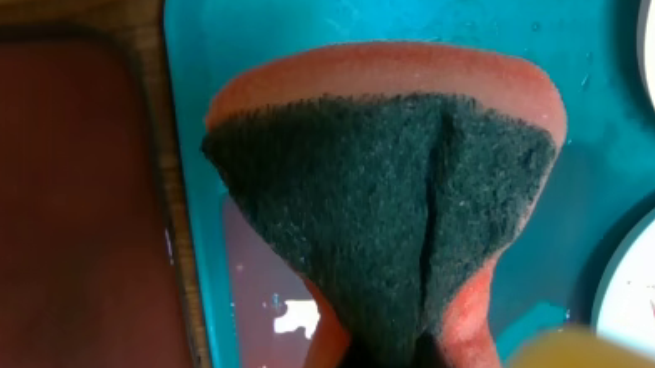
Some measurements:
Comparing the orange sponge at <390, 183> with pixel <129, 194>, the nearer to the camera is the orange sponge at <390, 183>.
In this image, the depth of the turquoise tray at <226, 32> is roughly 10.2 inches.
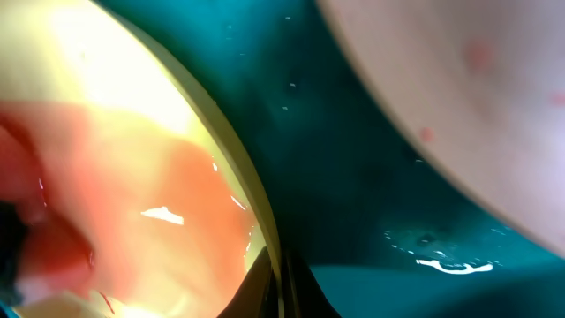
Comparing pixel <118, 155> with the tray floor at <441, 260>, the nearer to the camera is the tray floor at <441, 260>.
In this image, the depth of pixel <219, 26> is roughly 3.0 inches.
